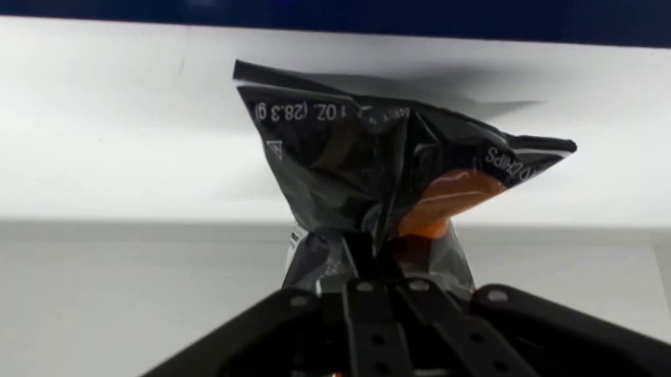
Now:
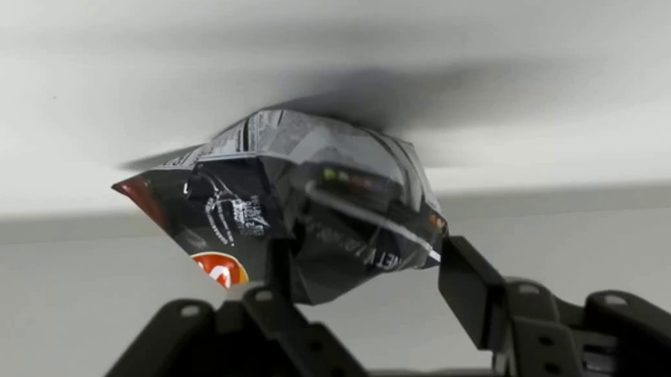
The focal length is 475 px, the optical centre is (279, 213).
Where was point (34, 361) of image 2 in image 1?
[37, 347]
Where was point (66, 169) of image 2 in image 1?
[92, 187]
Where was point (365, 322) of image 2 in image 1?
hidden
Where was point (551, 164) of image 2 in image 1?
[496, 208]
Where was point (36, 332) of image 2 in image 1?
[41, 321]
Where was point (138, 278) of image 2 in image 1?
[136, 279]
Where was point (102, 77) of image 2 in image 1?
[141, 129]
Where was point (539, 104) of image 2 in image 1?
hidden
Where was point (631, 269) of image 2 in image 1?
[565, 298]
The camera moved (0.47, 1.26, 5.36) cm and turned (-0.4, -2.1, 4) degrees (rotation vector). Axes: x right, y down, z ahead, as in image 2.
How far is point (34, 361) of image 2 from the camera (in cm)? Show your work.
Match in image 1: (37, 347)
Lens distortion: small
With the camera's turn undone = (37, 347) rotated by (0.4, 2.1, -4) degrees = (69, 357)
Shift in x = 69 - 34 = 35 px
Pixels from centre = 69 - 279 = -210 px
Depth = (focal length × move right - pixels from centre × move ahead) / shift = (475 × 0.47 - (-210) × 5.36) / 35 = (223.25 - (-1125.6)) / 35 = 1348.85 / 35 = 38.5 cm
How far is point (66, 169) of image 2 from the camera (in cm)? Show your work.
Match in image 1: (92, 187)
Lens distortion: small
With the camera's turn undone = (92, 187) rotated by (0.4, 2.1, -4) degrees = (110, 196)
Shift in x = 110 - 66 = 44 px
Pixels from centre = 110 - 279 = -169 px
Depth = (focal length × move right - pixels from centre × move ahead) / shift = (475 × 0.47 - (-169) × 5.36) / 44 = (223.25 - (-905.84)) / 44 = 1129.09 / 44 = 25.7 cm
